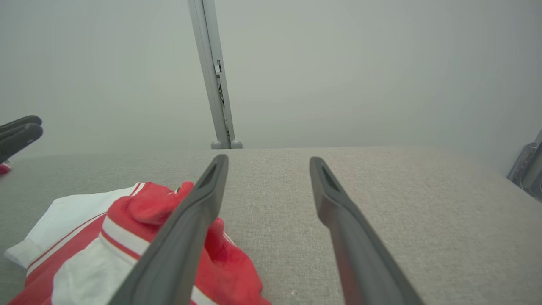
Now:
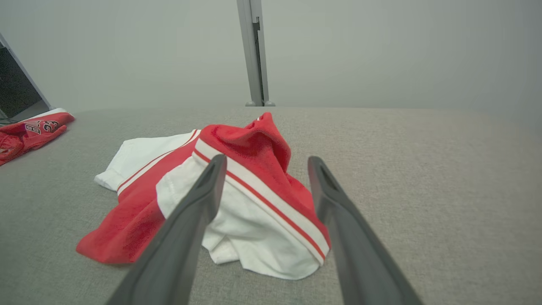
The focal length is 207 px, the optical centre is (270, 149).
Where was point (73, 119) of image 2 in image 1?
[7, 170]
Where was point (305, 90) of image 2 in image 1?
[270, 128]
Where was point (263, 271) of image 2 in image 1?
out of view
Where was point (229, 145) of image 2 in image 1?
[142, 223]
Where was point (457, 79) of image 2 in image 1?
[411, 114]
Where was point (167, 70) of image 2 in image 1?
[126, 111]
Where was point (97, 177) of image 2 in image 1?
[8, 251]
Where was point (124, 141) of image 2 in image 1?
[55, 200]
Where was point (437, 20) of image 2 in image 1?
[386, 62]
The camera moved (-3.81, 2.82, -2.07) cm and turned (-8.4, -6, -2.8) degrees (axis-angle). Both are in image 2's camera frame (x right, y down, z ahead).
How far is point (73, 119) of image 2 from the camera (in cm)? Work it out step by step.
In image 1: (7, 170)
Lens distortion: too large to triangulate
Depth ~ 48.4 cm
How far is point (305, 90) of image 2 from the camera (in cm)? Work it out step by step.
In image 1: (270, 128)
Lens distortion: small
Without the rotation = (270, 128) rotated by (8.4, 6, 2.8) degrees = (294, 97)
Parallax in x = 294 - 305 = -11 px
Pixels from centre = 294 - 270 = 24 px
Depth = (focal length * move right - pixels from centre * move ahead) / parallax = (207 * (-3.81) - 24 * (-2.07)) / (-11) = (-788.67 - (-49.68)) / (-11) = -738.99 / (-11) = 67.2 cm
